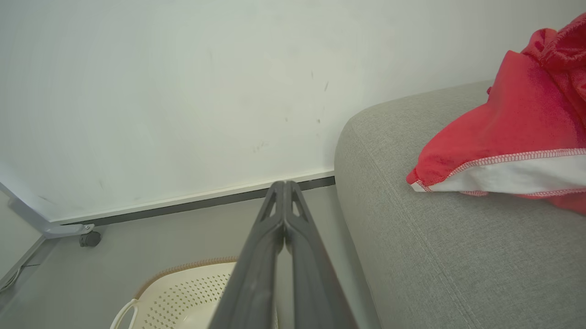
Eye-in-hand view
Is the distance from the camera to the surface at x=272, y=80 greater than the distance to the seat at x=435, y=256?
yes
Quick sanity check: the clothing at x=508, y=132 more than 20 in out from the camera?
no
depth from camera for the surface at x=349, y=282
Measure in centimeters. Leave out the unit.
53.7
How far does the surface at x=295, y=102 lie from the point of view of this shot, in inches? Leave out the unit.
24.5
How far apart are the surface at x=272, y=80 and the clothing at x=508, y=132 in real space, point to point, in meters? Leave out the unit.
0.504
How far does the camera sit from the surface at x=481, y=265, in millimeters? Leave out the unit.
205
